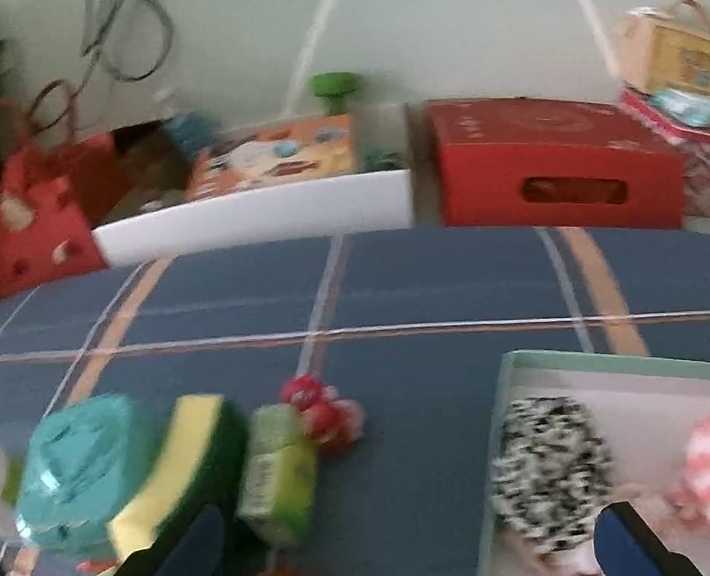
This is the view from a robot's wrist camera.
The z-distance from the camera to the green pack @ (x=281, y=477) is 19.5 centimetres.
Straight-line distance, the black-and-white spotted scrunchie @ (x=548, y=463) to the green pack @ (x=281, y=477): 12.6 centimetres.
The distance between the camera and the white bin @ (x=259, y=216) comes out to 49.6 centimetres.
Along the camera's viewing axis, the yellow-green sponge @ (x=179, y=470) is 17.6 centimetres out.
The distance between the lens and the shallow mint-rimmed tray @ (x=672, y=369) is 22.3 centimetres.
